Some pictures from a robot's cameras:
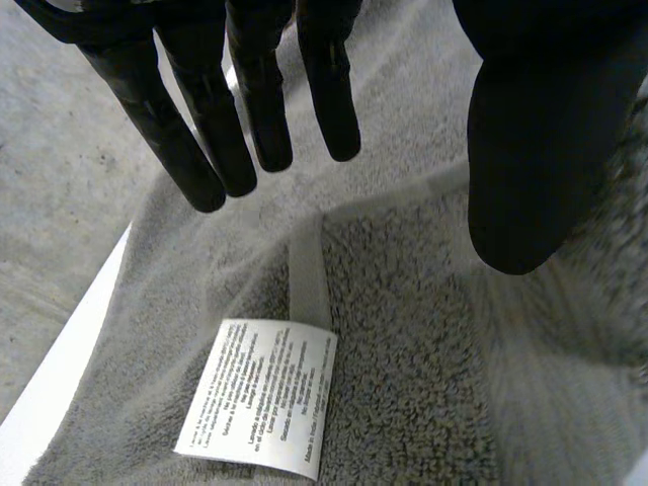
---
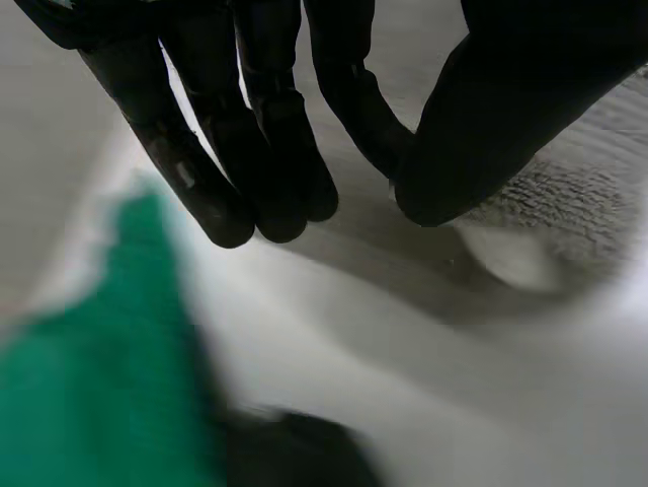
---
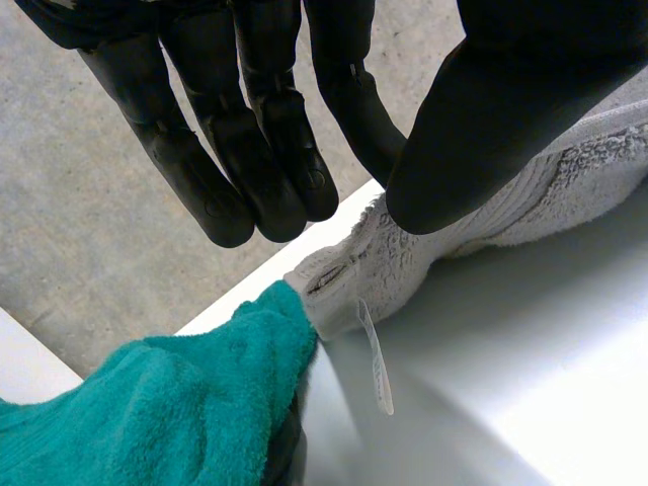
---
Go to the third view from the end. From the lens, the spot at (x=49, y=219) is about 0.485 m away.
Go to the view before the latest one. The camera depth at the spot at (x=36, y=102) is 0.510 m.
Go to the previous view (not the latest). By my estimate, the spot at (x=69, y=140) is 0.547 m from the camera.
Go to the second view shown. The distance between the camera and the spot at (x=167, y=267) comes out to 0.316 m.
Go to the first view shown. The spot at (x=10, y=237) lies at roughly 0.448 m from the camera.
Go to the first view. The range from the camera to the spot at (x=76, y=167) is 0.522 m.
